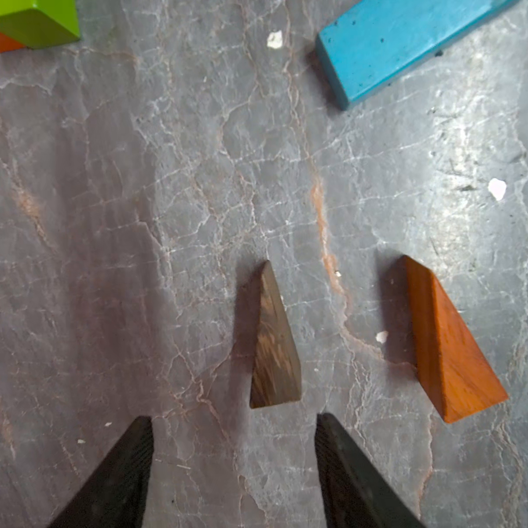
Which way to the dark brown wedge at (272, 348) from the tool tip, left or right? right
With 8 centimetres more along my pointing direction, would I still be short of the dark brown wedge at (272, 348)? True or false? false
How far is the orange wedge at (450, 352) beyond where the jaws currently end, along the gripper axis in cm? 2.9 centimetres
